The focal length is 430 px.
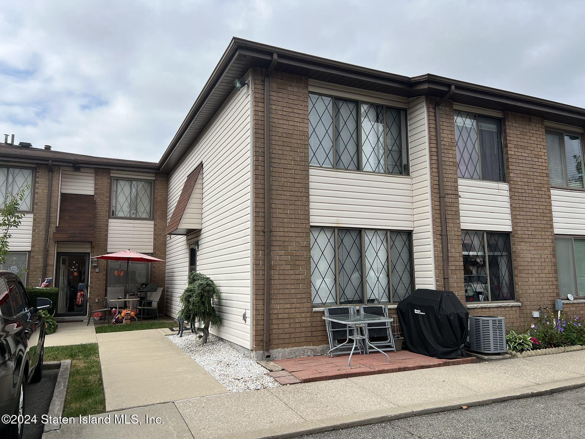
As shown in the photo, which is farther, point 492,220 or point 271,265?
point 492,220

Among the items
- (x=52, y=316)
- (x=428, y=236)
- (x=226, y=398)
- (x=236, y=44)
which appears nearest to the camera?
(x=226, y=398)

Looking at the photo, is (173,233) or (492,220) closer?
(492,220)

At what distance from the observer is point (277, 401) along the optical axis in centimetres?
531

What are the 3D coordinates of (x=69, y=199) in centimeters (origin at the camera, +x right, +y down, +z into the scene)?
(-757, -67, 1444)

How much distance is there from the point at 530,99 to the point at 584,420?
7.74 metres

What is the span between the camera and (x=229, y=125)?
948 centimetres

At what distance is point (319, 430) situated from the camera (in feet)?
14.5

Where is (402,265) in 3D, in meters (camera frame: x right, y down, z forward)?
(2.40, 0.99, 9.27)

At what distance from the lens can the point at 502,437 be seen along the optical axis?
168 inches

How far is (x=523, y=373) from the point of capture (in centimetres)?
679

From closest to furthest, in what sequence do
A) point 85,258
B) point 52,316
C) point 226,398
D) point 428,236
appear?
point 226,398
point 428,236
point 52,316
point 85,258

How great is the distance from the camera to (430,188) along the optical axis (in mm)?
9071

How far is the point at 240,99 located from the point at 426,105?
4063 mm

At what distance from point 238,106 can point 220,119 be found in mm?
1491

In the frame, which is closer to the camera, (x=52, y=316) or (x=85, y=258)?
(x=52, y=316)

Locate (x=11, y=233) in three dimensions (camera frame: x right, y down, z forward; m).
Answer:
(-9.15, 0.44, 13.83)

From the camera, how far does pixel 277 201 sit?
804cm

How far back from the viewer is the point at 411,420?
478 centimetres

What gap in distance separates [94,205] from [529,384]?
13727mm

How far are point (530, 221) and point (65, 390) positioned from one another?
10.1 metres

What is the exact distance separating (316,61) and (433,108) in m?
3.01

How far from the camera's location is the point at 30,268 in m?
13.7
